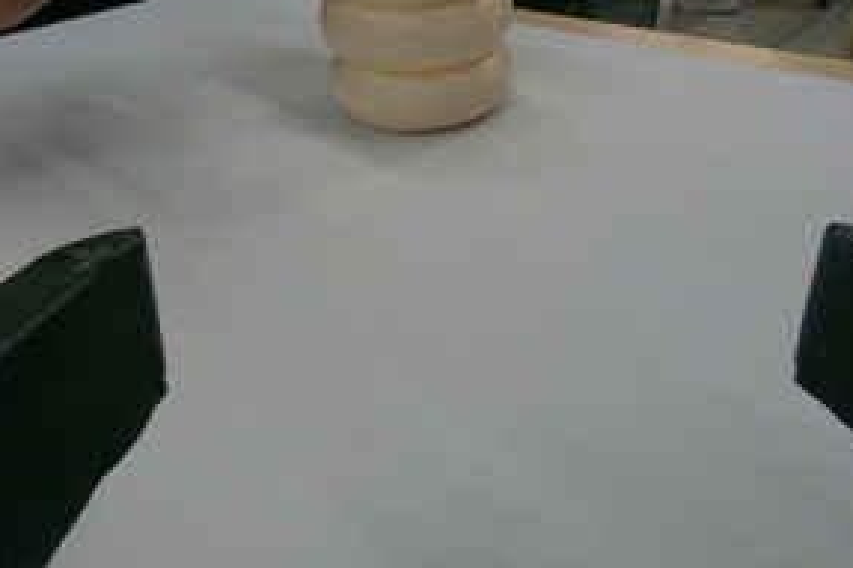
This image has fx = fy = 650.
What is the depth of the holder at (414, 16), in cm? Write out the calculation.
Physical size ≈ 9.7 cm
Opposite edges: (319, 19), (509, 19)
Size in the image = 509 - 319 = 190 px
Distance = focal length · physical size / size in the image = 650 · 9.7 / 190 = 33.2 cm
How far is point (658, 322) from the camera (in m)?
0.211
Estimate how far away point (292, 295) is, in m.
0.235
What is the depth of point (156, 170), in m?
0.327
